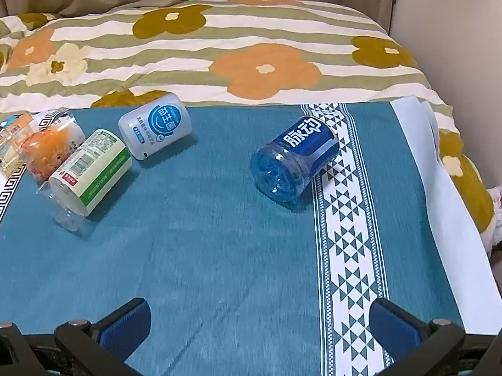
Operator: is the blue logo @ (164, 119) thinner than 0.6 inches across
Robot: no
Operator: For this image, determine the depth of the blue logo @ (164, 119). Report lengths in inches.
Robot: approx. 14.6 inches
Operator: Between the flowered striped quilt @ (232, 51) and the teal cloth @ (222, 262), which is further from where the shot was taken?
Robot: the flowered striped quilt
